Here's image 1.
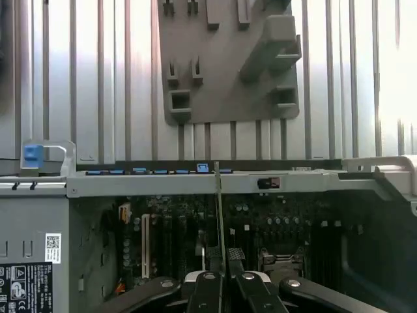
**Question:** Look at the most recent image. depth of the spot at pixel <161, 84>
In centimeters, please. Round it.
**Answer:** ~39 cm

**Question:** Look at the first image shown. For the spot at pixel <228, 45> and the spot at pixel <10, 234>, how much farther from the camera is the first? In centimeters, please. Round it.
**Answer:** ~18 cm

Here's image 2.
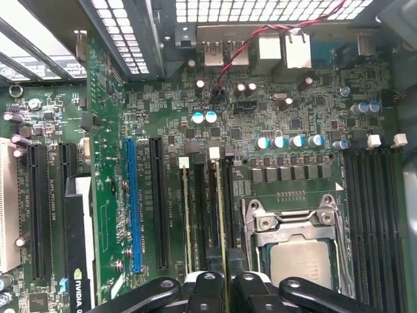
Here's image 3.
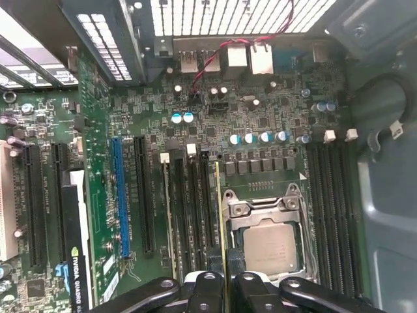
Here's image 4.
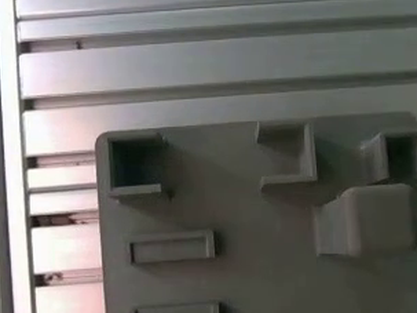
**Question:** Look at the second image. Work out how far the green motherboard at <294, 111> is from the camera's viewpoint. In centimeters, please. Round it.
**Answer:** ~19 cm

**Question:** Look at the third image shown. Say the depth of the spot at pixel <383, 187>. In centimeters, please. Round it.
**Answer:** ~21 cm

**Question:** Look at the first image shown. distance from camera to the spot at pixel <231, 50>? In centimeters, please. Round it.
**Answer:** ~39 cm

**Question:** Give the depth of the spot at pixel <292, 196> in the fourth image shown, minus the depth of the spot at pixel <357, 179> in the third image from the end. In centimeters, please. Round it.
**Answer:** 16 cm

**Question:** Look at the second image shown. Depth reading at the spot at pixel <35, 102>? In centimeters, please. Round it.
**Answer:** ~18 cm

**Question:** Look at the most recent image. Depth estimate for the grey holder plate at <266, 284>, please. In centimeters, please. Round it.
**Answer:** ~35 cm

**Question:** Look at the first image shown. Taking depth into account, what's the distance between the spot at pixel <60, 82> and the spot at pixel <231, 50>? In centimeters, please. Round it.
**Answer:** ~26 cm

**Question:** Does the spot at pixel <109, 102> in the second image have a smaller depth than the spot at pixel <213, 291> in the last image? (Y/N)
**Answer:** Y

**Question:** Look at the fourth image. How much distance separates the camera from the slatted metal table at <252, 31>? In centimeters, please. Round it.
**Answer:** ~39 cm

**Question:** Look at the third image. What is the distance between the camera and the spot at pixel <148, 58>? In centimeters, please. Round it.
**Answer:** ~20 cm

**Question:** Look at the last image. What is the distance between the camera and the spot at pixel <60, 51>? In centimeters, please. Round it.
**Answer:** ~39 cm

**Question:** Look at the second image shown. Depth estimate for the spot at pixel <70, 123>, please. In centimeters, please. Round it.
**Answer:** ~18 cm

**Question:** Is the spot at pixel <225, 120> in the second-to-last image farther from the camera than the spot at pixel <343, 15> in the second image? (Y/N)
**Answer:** Y

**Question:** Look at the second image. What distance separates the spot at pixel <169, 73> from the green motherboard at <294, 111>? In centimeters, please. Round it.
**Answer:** ~10 cm

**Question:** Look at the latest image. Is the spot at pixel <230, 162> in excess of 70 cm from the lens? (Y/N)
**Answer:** N

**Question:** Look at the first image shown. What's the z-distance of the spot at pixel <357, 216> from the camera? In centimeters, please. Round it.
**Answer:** ~35 cm

